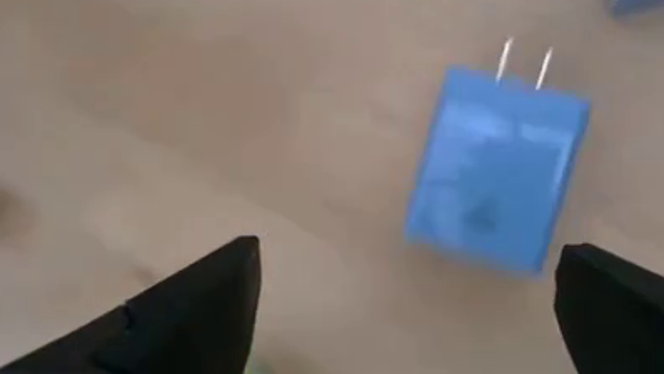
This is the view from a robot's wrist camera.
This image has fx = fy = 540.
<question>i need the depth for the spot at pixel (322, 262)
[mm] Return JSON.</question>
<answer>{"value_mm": 211}</answer>
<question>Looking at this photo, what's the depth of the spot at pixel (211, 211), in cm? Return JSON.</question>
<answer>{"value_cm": 22.5}</answer>
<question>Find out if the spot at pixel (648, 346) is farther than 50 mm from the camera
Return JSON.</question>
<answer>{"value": true}</answer>
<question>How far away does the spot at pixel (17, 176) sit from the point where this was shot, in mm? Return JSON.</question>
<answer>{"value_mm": 256}</answer>
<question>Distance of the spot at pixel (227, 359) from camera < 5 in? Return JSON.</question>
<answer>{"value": true}</answer>
